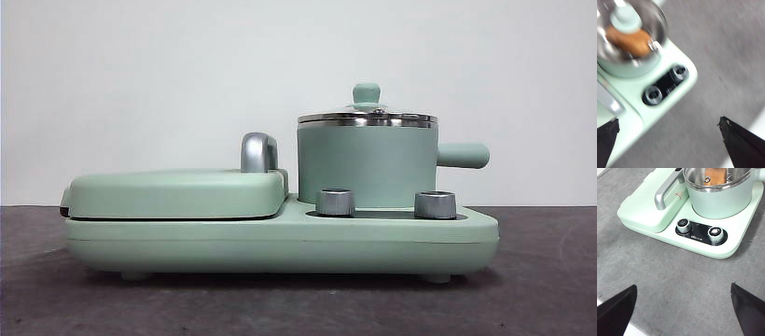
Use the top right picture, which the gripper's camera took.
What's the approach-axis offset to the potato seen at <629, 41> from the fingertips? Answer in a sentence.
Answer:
The potato seen at <629, 41> lies ahead of the gripper tips, along the gripper axis, by 20.0 cm.
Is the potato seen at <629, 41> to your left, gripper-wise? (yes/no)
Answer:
yes
